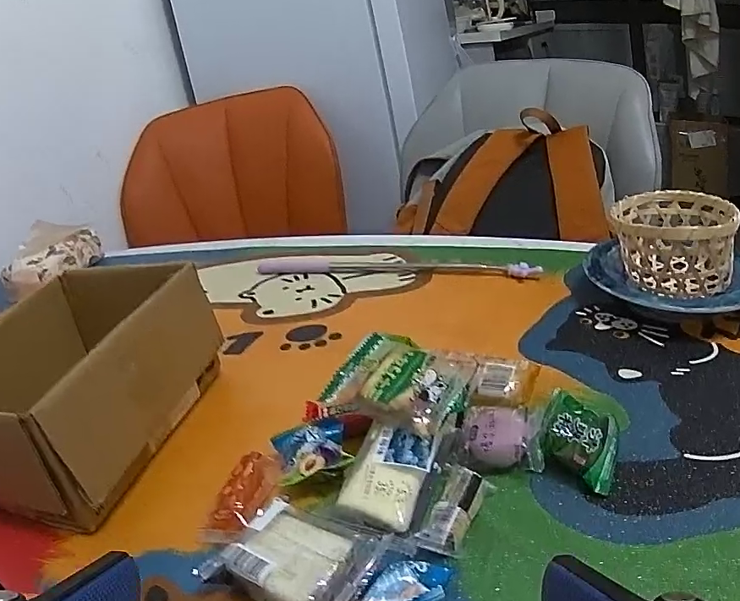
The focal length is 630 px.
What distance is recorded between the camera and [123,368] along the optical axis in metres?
0.389

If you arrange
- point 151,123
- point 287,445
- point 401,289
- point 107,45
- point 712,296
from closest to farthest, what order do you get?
point 287,445
point 712,296
point 401,289
point 107,45
point 151,123

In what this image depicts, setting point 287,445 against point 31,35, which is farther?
point 31,35

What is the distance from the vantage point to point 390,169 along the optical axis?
1354 millimetres

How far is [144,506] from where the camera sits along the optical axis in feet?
1.237

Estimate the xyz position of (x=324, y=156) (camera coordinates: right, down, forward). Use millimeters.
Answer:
(-89, -291, 1252)

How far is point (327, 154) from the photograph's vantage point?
1.251 metres

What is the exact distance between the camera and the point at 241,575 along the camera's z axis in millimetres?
284

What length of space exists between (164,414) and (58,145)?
3.046 ft

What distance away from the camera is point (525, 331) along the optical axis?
0.501 m

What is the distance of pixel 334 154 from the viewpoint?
1.262 metres

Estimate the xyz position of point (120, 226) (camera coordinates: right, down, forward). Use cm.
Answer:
(-52.8, -17.3, 127.8)

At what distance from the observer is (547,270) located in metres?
0.602

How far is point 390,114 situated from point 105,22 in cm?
65.0

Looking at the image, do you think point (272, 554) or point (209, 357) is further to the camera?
point (209, 357)

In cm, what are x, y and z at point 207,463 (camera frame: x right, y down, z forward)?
(-11.0, 10.9, 40.9)

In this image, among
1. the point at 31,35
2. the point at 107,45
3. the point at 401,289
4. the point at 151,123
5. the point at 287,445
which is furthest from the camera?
the point at 151,123

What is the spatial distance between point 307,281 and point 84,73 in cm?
85.6

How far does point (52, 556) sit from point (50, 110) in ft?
3.352

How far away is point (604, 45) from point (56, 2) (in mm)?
2713

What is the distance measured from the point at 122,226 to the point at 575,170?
919mm

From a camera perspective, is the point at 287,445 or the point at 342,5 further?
the point at 342,5

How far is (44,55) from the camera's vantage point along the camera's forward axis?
1065mm
